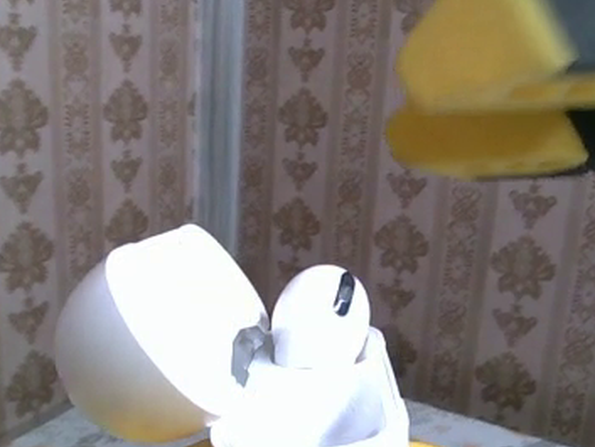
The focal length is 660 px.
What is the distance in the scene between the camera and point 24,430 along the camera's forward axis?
65.2 cm

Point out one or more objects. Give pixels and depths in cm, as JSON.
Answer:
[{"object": "white earbud", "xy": [319, 317], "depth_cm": 8.5}]

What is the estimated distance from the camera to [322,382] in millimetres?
78

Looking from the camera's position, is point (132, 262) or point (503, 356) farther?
point (503, 356)

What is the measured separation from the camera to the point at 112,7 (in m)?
0.692

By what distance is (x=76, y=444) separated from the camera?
615 millimetres

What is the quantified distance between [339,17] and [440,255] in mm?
298

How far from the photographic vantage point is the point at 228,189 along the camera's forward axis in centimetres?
86.7

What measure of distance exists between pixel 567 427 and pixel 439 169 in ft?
2.015

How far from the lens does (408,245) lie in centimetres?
76.9

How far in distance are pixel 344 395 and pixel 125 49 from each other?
0.703m

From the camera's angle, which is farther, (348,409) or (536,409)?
(536,409)

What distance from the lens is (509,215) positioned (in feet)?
2.313

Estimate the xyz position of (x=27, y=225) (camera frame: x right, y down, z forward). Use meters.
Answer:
(-0.264, 0.002, 0.644)

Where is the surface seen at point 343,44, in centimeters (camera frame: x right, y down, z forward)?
(5.3, -20.7, 76.7)

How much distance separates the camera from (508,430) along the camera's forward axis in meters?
0.677

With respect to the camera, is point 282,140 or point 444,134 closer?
point 444,134

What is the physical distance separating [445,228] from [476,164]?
550mm
